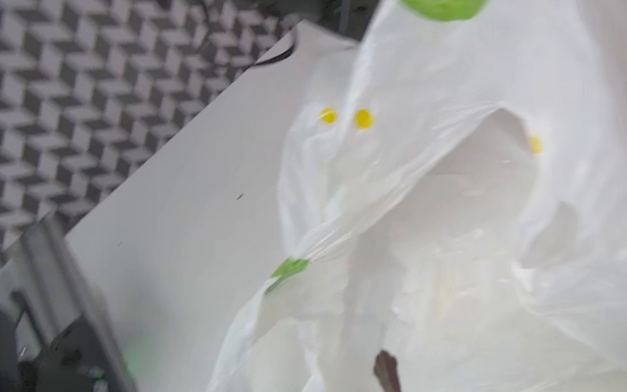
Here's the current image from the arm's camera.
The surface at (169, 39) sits 0.661 m from the camera.
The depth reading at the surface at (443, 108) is 0.236 m.
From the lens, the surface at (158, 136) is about 0.727 m away.
